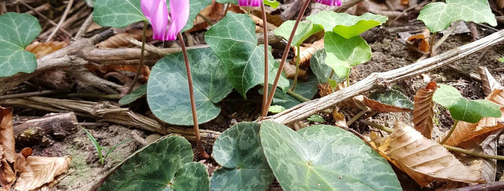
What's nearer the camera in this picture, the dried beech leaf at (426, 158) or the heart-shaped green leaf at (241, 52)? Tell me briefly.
That's the dried beech leaf.

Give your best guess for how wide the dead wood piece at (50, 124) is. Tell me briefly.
Around 1.5 centimeters across.

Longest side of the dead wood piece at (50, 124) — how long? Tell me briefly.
close to 4.6 centimeters

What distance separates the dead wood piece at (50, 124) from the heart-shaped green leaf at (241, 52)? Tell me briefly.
~15.1 centimeters

